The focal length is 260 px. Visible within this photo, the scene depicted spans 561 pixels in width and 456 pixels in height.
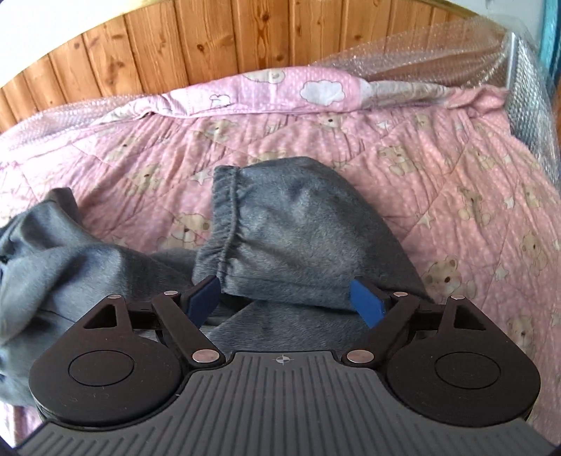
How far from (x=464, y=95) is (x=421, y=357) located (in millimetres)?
531

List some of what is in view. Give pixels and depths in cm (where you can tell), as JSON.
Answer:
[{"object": "elastic cuff", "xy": [224, 225]}, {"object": "trousers", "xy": [302, 228]}, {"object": "wood-panelled wall", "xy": [217, 39], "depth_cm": 30.2}, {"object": "bed", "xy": [438, 182], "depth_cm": 33.0}]

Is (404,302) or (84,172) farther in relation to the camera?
(84,172)

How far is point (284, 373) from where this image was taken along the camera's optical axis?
0.174 ft

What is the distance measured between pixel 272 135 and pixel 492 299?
1.180ft

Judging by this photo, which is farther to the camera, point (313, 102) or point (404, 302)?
point (313, 102)

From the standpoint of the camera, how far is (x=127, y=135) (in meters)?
0.373

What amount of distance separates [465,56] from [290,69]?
1.113 ft

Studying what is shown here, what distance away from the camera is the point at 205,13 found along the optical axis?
263 mm

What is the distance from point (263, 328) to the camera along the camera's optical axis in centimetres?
17.3

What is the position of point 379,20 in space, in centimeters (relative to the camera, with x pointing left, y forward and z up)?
(-14.4, 29.4, 32.7)

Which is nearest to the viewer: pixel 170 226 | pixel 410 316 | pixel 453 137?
pixel 410 316

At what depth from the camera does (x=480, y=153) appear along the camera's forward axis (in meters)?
0.374

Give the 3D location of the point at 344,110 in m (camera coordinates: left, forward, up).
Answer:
(-0.086, 0.362, 0.181)

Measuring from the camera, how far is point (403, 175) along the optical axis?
336mm

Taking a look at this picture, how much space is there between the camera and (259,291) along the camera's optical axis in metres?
0.184

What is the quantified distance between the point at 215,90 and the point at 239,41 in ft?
0.290

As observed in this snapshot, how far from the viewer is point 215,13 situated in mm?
267
